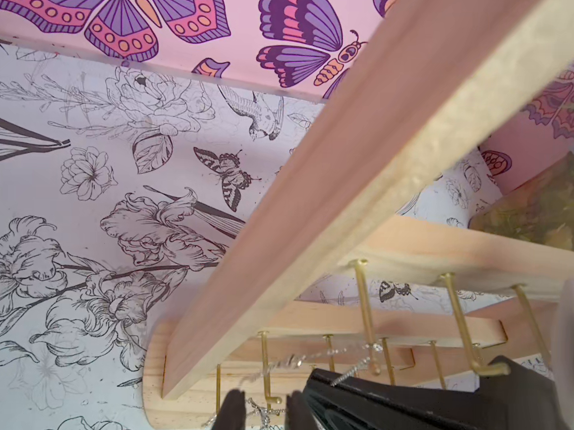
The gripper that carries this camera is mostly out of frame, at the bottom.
Q1. How far to go forward till I'm level with the pale wooden stand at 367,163? Answer in centimeters. Tell me briefly.
A1. 1.8 cm or so.

Q2. Question for the scene: gripper goes 2 cm ahead in its facing direction — is the gold hook at 455,302 still beyond it?
A2. Yes

Q3. How should I move — left/right, up/down — so the gripper aims at the pale wooden stand? Answer in centimeters. Answer in a sentence.
A3. Move 2.5 cm right and 6.3 cm up to align with the pale wooden stand.

Q4. Measure the sideways offset of the gold hook at 455,302 from the jaws. Answer in centimeters. Tell me briefly.
A4. 7.8 cm right or so.

